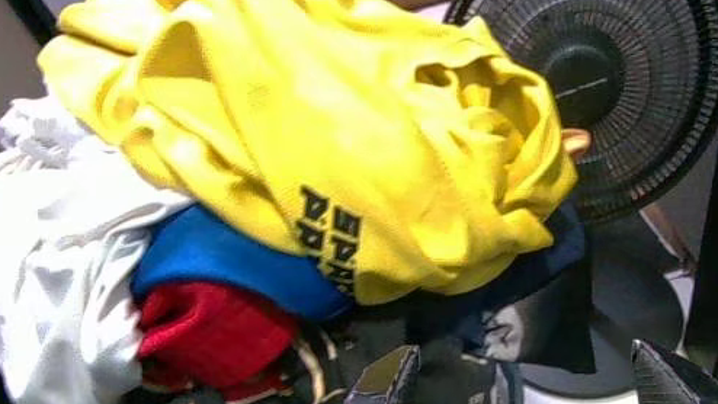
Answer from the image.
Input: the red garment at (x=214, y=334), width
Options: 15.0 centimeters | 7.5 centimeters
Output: 7.5 centimeters
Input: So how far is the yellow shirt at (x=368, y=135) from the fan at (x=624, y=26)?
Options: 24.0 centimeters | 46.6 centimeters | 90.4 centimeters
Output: 46.6 centimeters
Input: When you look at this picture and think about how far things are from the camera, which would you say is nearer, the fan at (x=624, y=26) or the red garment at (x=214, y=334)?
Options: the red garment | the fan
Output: the red garment
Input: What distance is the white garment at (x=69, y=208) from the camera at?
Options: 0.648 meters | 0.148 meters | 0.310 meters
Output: 0.310 meters
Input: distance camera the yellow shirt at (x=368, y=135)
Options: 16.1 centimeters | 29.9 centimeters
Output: 29.9 centimeters
